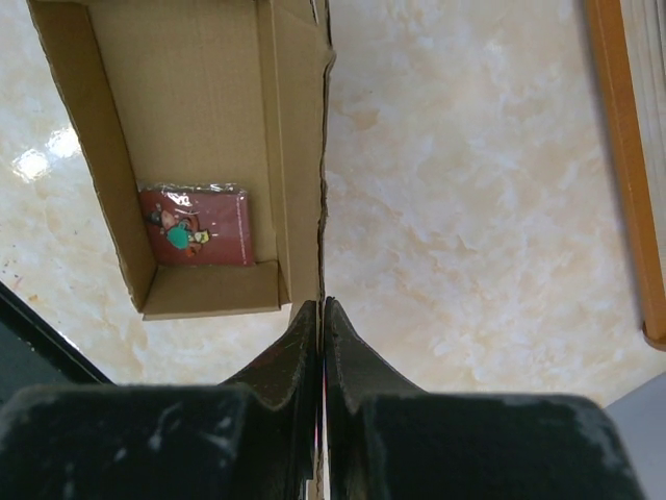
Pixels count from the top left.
### What's the depth of the surface at (512, 107) in this frame? Tell me briefly.
It's about 12.3 inches away.

### Depth reading at the surface at (509, 202)? Tell me briefly.
Close to 13.5 inches.

### The surface at (394, 158): less than 9 inches from camera?
No.

### From the camera, how far is the surface at (380, 290)? Tell me briefly.
Roughly 13.7 inches from the viewpoint.

### Okay, the surface at (135, 370) versus the surface at (201, 121): which one's closer to the camera? Tell me briefly.
Closer: the surface at (201, 121)

